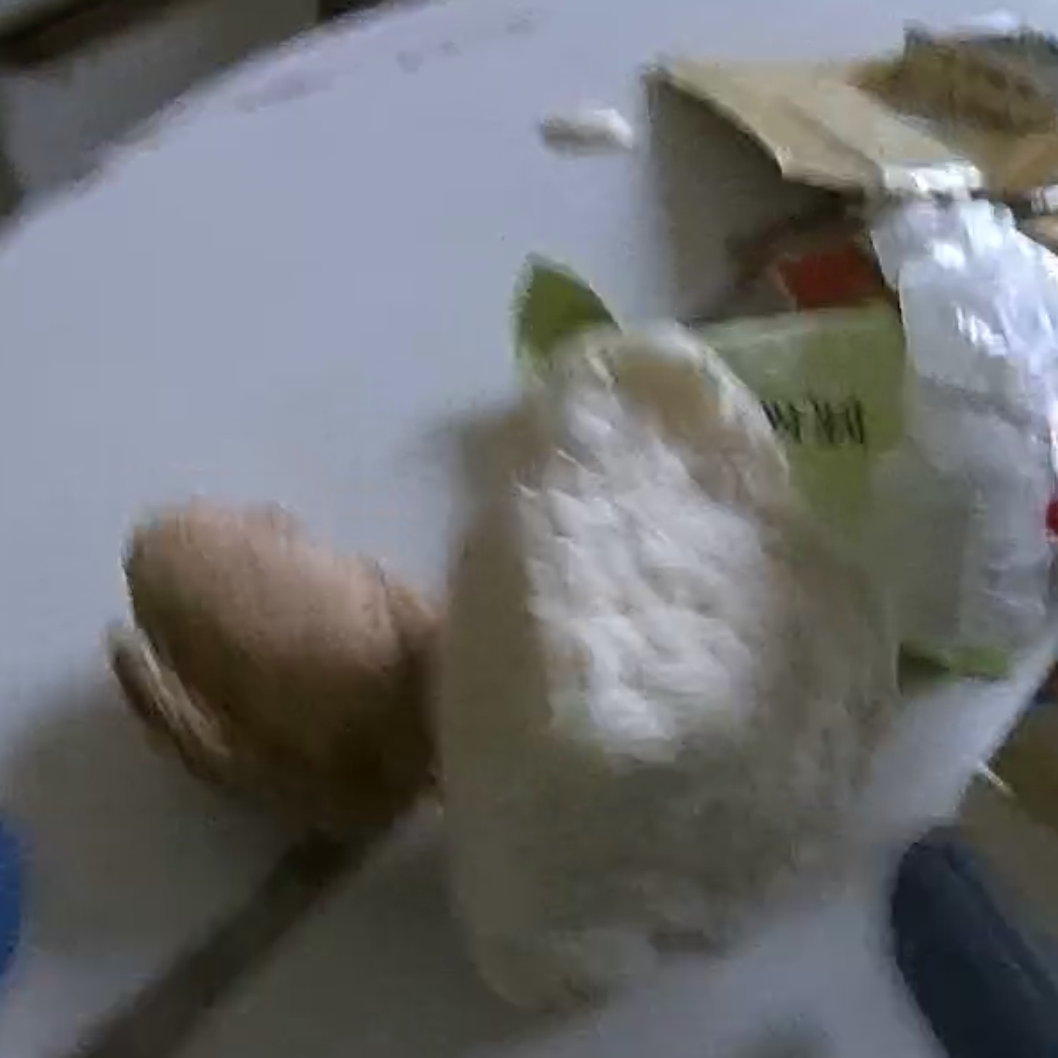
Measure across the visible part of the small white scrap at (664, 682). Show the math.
Real size ≈ 6.7 cm
Endpoints: (654, 330), (673, 948)
Apparent size = √((673 − 654)² + (948 − 330)²) = 618 px
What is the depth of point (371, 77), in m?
0.26
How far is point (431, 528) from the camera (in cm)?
17.1
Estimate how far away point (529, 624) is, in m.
0.11
